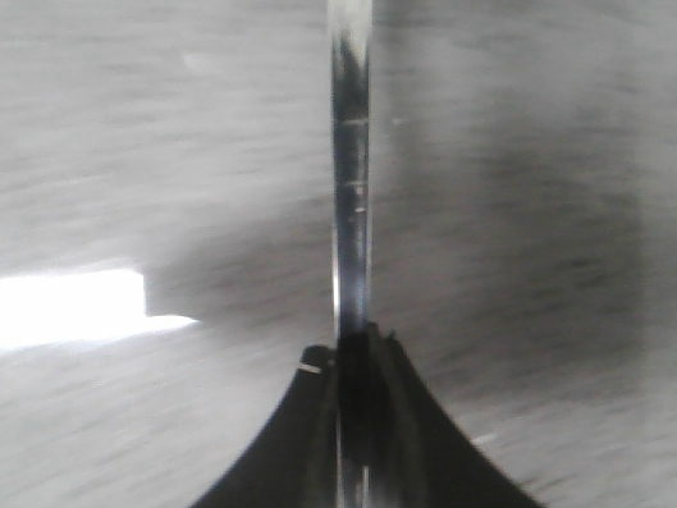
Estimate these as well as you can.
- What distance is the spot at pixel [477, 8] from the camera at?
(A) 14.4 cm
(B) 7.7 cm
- A
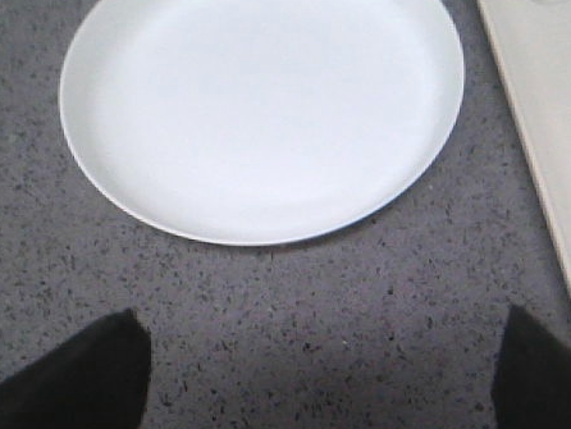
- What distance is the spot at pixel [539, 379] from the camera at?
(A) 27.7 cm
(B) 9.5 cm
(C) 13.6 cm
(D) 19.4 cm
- B
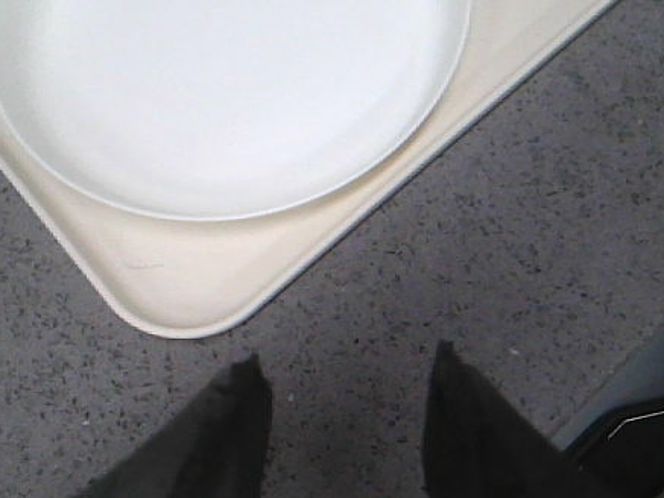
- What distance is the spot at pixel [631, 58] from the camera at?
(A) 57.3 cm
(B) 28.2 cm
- B
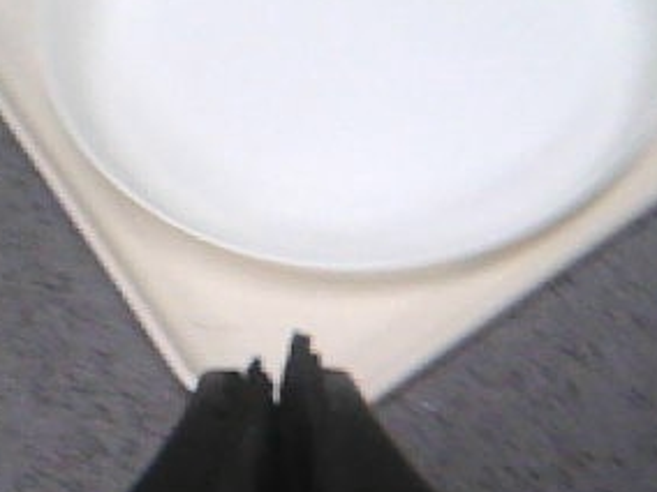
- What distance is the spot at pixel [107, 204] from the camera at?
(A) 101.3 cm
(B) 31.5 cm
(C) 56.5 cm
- B
